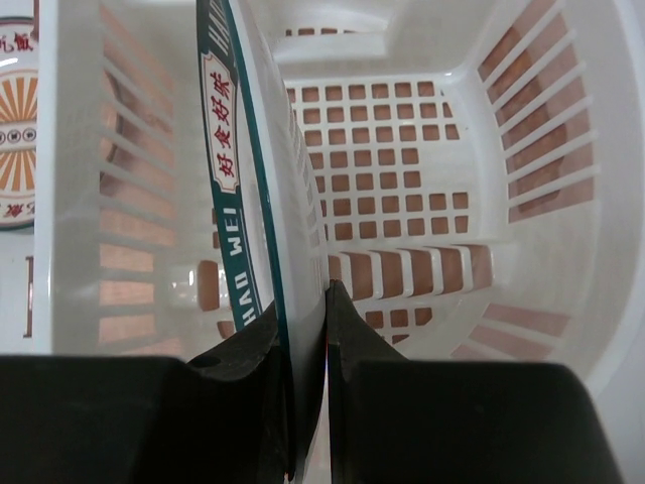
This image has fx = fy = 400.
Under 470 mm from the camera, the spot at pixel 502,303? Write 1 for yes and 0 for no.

1

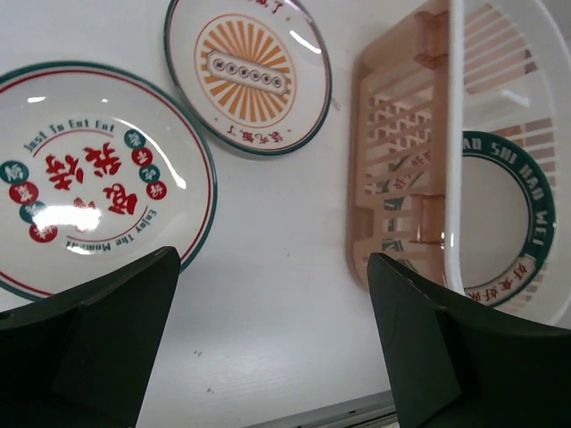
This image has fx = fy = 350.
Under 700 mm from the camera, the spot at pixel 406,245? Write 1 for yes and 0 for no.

1

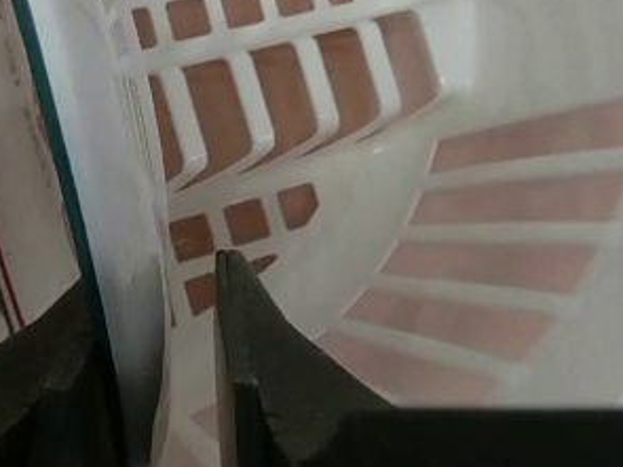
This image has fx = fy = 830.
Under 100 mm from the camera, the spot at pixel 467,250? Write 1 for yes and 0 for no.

0

